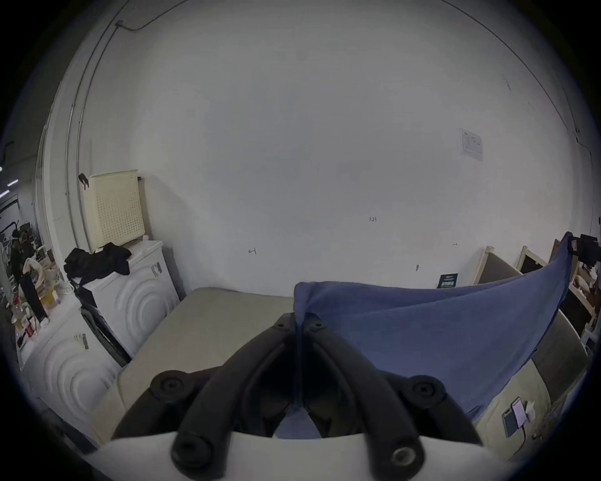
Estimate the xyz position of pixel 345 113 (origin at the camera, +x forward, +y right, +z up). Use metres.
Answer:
(0.683, 0.211, 0.607)

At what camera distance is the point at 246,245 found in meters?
0.965

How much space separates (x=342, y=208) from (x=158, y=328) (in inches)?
45.11

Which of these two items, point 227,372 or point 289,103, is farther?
point 289,103

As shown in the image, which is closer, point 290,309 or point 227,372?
point 227,372

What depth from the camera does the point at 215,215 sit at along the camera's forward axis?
921mm

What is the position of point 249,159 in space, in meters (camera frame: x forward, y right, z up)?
(0.803, -0.254, 0.409)

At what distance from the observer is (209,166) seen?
0.829 metres

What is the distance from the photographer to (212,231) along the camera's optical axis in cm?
95.7

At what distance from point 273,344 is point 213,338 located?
2.653 ft

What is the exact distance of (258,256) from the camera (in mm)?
978

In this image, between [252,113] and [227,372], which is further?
[252,113]

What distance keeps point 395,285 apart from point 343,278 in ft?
1.124

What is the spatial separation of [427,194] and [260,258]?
0.982m

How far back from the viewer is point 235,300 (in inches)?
37.75

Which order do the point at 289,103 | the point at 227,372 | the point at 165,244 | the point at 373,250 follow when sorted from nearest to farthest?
the point at 227,372, the point at 289,103, the point at 373,250, the point at 165,244

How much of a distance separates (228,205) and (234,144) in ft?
1.067

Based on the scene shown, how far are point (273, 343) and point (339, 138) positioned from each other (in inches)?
34.12

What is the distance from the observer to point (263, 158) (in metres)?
0.798

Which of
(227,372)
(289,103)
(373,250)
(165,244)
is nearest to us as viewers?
(227,372)

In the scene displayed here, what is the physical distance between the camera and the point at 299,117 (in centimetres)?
71.1

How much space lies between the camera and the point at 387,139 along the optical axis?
2.317 feet

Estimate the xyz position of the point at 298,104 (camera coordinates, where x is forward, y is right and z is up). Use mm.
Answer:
(687, -11, 653)
